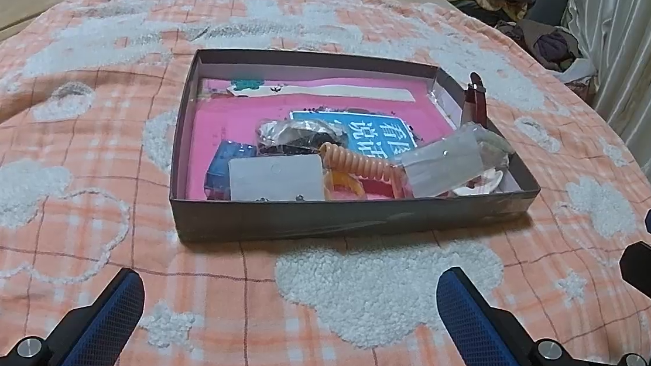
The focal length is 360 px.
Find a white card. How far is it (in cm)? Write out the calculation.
Position in the image: (274, 180)
Endpoints: (229, 181), (323, 177)
Size in the image = √((323 - 229)² + (181 - 177)²) = 94 px
Real size ≈ 6.4 cm
Distance = focal length · real size / size in the image = 360 · 6.4 / 94 = 24.5 cm
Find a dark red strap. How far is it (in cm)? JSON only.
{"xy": [479, 103], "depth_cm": 32.7}
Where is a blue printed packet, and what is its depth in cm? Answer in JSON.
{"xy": [371, 136], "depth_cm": 34.2}
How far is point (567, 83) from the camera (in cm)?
117.5
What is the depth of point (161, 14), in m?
0.552
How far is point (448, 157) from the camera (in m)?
0.264
